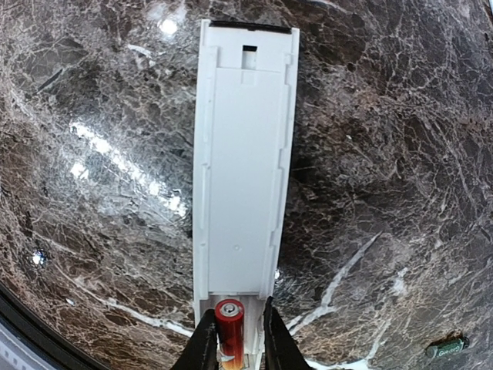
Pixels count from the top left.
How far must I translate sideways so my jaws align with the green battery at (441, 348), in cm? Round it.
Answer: 14 centimetres to the right.
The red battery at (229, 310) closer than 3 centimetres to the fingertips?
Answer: Yes.
